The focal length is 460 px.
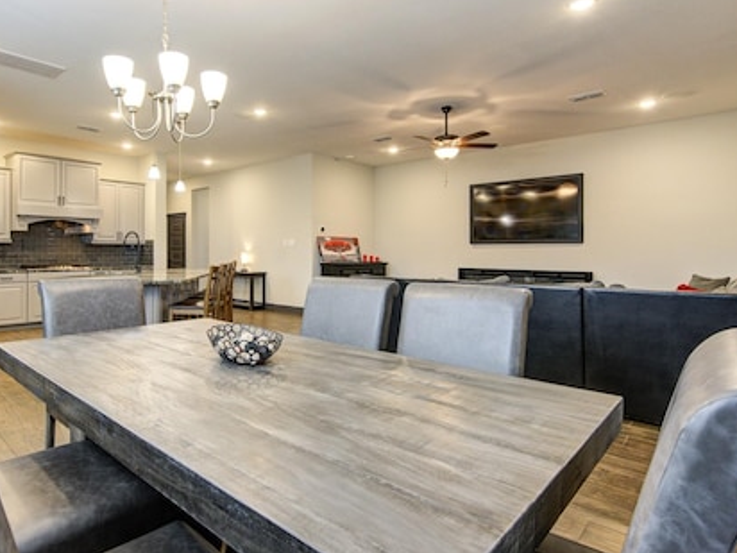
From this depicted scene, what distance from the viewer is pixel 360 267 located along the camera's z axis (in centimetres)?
800

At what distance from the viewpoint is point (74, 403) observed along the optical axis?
3.88ft

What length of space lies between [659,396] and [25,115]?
6.60 meters

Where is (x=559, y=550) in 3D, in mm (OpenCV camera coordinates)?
(408, 601, 1136)

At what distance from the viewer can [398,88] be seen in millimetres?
4537

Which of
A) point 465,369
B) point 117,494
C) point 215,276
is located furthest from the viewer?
point 215,276

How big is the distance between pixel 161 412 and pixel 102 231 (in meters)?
6.72

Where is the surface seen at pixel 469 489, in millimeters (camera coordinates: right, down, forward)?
(160, 351, 827)

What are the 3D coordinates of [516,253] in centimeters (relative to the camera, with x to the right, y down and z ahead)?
(216, -38, 739)

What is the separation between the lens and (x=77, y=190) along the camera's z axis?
622 centimetres

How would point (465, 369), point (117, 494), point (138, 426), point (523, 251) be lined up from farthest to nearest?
point (523, 251) → point (465, 369) → point (117, 494) → point (138, 426)

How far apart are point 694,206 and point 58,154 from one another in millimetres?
8573

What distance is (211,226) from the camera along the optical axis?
887cm

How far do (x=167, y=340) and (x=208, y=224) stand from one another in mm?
7773

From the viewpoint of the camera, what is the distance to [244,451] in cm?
90

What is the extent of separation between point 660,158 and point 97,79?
21.7 feet

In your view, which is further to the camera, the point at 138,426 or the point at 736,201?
the point at 736,201

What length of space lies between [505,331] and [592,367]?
2.03 m

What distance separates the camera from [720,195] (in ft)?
19.8

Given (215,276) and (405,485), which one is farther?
(215,276)

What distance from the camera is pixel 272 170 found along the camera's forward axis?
7839 millimetres

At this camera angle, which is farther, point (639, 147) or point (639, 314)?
point (639, 147)

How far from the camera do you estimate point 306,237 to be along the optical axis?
292 inches
